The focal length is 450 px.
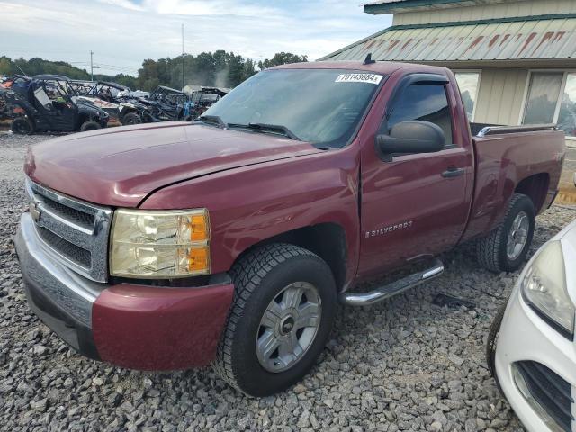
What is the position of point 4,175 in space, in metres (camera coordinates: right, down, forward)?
(-5.24, -0.76, 8.28)

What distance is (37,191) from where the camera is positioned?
2500 millimetres

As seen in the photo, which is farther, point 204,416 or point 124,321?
point 204,416

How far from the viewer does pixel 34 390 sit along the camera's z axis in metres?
2.46

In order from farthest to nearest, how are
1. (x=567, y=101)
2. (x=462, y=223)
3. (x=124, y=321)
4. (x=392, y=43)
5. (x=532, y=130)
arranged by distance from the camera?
(x=392, y=43) → (x=567, y=101) → (x=532, y=130) → (x=462, y=223) → (x=124, y=321)

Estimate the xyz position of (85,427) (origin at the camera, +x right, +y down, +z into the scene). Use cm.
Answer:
(-100, 105, 223)

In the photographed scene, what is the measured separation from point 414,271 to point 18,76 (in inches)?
622

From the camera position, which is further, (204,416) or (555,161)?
(555,161)

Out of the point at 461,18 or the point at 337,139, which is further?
the point at 461,18

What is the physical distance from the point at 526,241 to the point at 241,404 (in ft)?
11.9

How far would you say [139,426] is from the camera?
2266 mm

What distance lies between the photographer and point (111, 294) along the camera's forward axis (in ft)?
6.38

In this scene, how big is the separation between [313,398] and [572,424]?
125 centimetres

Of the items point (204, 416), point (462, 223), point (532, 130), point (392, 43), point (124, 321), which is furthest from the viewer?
point (392, 43)

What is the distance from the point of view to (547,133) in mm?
4566

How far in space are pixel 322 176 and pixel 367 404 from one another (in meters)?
1.28

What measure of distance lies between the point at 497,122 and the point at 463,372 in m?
10.7

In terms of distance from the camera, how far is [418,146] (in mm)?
2697

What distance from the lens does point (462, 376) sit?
2.78m

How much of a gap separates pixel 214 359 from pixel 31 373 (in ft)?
3.93

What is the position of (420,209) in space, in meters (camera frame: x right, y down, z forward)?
(0.91, -0.05, 3.09)

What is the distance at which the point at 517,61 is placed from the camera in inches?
407

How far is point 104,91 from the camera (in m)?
24.6
